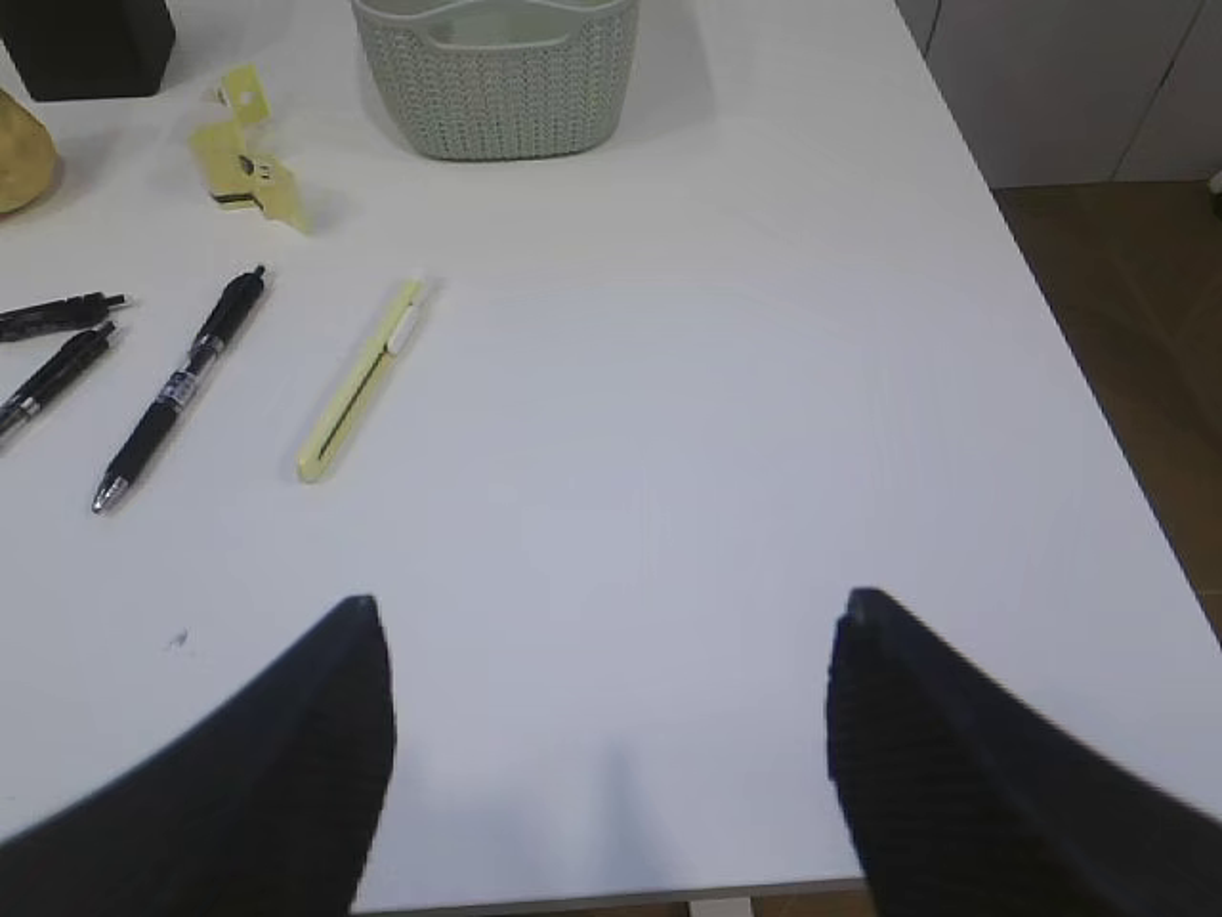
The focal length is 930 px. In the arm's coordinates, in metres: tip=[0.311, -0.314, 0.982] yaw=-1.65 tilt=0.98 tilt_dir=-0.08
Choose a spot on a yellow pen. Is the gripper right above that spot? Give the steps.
Yellow pen: pixel (401, 319)
Going straight down, the gripper lands at: (590, 856)
Offset right in the image ≈ -0.088 m
Offset up in the image ≈ 0.233 m
Image right, in the arm's axes = (cos(yaw), sin(yaw)) = (cos(-1.65), sin(-1.65)) = (-0.079, -0.997)
Image up, in the arm's axes = (-sin(yaw), cos(yaw)) = (0.997, -0.079)
Move = offset right × image right + offset up × image up = -0.088 × (-0.079, -0.997) + 0.233 × (0.997, -0.079) = (0.239, 0.069) m
Goal = tip + move = (0.311, -0.314) + (0.239, 0.069) = (0.550, -0.245) m
Length of the move = √(0.239² + 0.069²) = 0.249 m
Lined up (within 0.02 m)? 0.249 ≥ 0.02, so no
